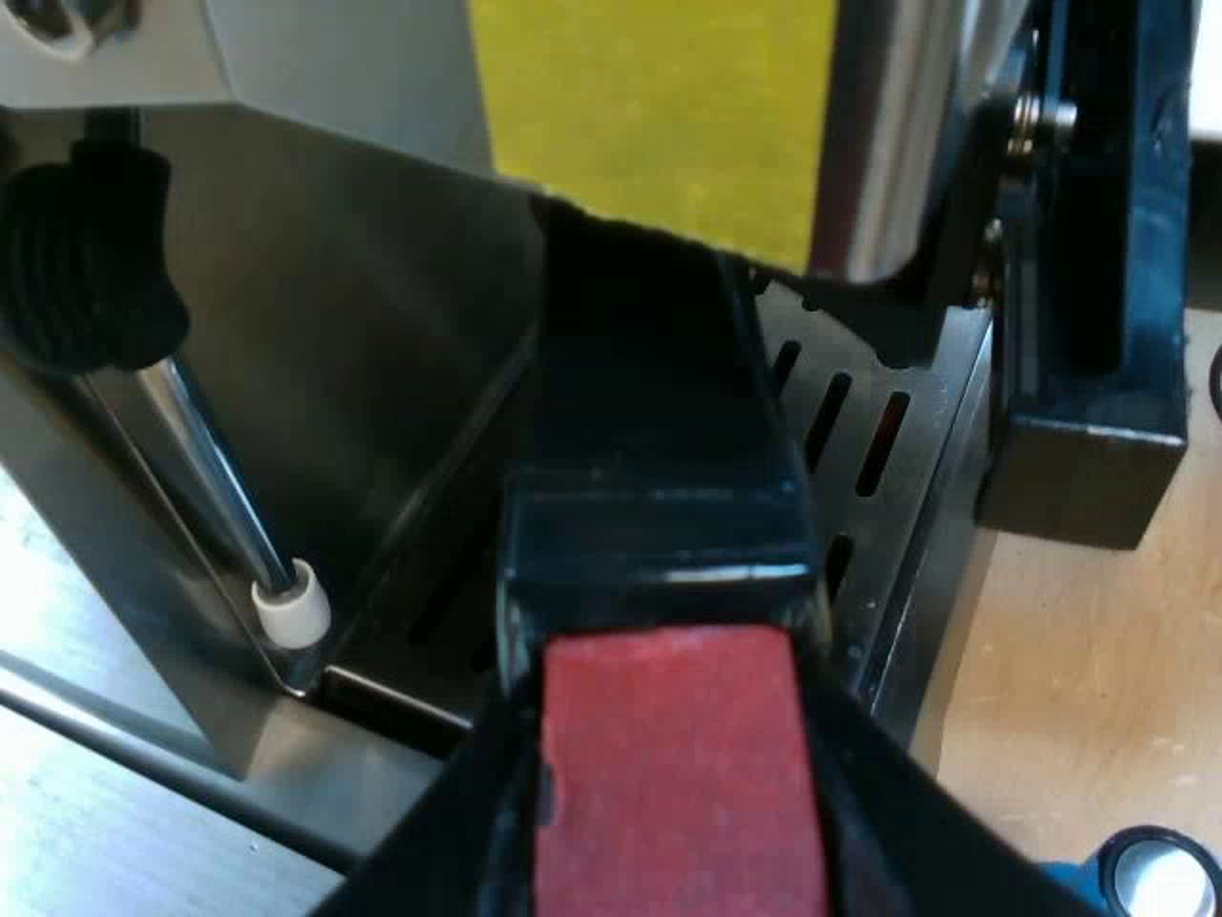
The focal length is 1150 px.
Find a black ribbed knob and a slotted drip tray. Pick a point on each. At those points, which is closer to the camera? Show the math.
Black ribbed knob: at (86, 256), depth ≈ 14.8 cm
Slotted drip tray: at (858, 432), depth ≈ 29.3 cm
Depths: 14.8 < 29.3
Closer: black ribbed knob
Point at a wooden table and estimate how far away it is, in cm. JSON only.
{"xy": [1070, 688], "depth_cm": 31.2}
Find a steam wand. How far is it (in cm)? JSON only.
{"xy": [220, 476], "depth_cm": 19.0}
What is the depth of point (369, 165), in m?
0.220
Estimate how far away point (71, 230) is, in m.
0.146
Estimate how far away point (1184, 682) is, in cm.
31.3
